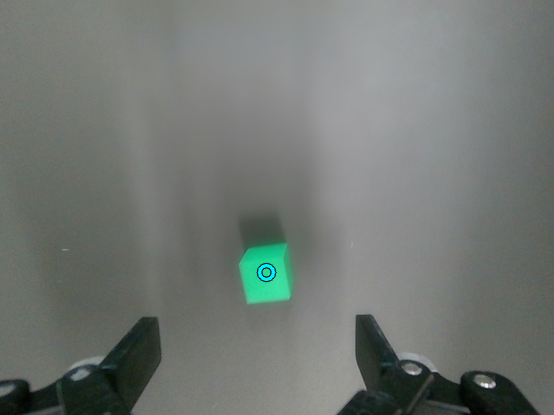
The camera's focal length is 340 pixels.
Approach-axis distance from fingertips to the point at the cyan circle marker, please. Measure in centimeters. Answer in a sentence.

Depth-wise, along the approach, the point at the cyan circle marker lies in front of the fingers by 9.8 centimetres.

